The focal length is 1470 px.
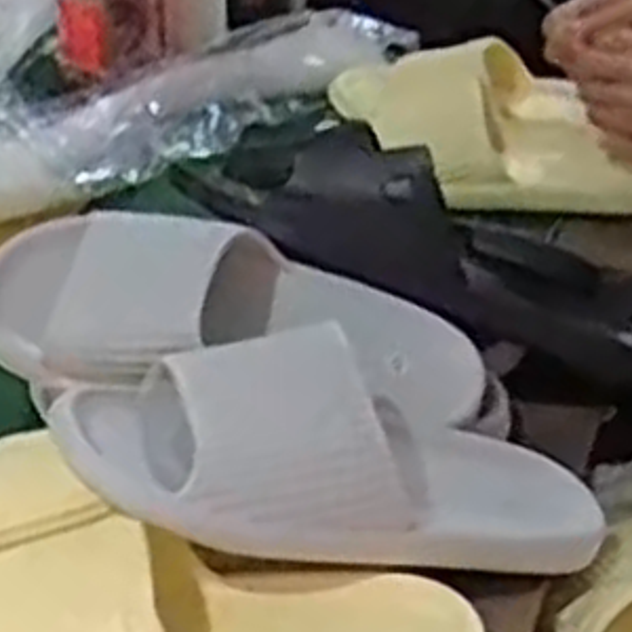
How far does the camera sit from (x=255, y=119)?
120.9 cm

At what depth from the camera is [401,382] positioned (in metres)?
0.789

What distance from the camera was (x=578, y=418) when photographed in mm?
858

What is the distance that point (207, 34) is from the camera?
131.5cm

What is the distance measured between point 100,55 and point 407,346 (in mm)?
554

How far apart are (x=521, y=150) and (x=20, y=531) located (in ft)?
1.817

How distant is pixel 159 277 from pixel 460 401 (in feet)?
0.572

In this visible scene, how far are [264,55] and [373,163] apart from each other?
16.14 inches

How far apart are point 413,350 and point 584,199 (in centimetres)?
31.7

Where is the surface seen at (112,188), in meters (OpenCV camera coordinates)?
(-0.145, -0.090, 1.061)

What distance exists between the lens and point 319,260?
31.97 inches

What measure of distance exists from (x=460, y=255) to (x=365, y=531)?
234 millimetres

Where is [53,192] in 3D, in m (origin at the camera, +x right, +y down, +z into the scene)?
(-0.182, -0.084, 1.034)

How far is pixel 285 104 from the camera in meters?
1.228

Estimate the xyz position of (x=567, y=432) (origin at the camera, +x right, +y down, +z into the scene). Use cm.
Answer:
(15.0, 6.9, 86.7)

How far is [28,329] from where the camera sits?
76.3cm

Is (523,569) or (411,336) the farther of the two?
(411,336)

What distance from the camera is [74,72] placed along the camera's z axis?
1270 millimetres

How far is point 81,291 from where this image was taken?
0.761m
